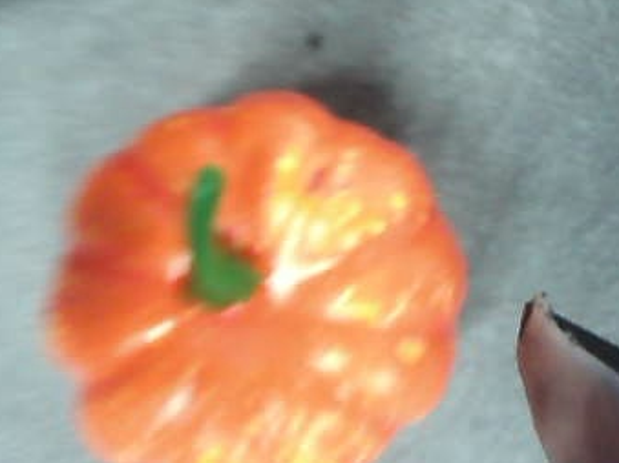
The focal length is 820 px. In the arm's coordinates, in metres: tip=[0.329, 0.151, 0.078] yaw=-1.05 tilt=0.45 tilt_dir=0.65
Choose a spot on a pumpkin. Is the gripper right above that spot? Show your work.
Pumpkin: at (260, 294)
Spot straight below the gripper: (238, 315)
Gap right in the picture ≈ 0.003 m
Gap up in the picture ≈ 0.004 m
Picture right, in the arm's axes = (cos(yaw), sin(yaw)) = (cos(-1.05), sin(-1.05)) = (0.498, -0.867)
Picture up, in the arm's axes = (-sin(yaw), cos(yaw)) = (0.867, 0.498)
Move = gap right * picture right + gap up * picture up = 0.003 * (0.498, -0.867) + 0.004 * (0.867, 0.498) = (0.005, -0.001) m
New position = tip + move = (0.329, 0.151) + (0.005, -0.001) = (0.334, 0.150) m
Length of the move = sqrt(0.005^2 + (-0.001)^2) = 0.005 m
Lined up (within 0.02 m)? 0.005 < 0.02, so yes
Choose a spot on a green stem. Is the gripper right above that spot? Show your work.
Green stem: at (223, 281)
Spot straight below the gripper: (238, 315)
Gap right in the picture ≈ -0.002 m
Gap up in the picture ≈ 0.006 m
Picture right, in the arm's axes = (cos(yaw), sin(yaw)) = (cos(-1.05), sin(-1.05)) = (0.498, -0.867)
Picture up, in the arm's axes = (-sin(yaw), cos(yaw)) = (0.867, 0.498)
Move = gap right * picture right + gap up * picture up = -0.002 * (0.498, -0.867) + 0.006 * (0.867, 0.498) = (0.004, 0.005) m
New position = tip + move = (0.329, 0.151) + (0.004, 0.005) = (0.333, 0.156) m
Length of the move = sqrt(0.004^2 + 0.005^2) = 0.006 m
Lined up (within 0.02 m)? 0.006 < 0.02, so yes
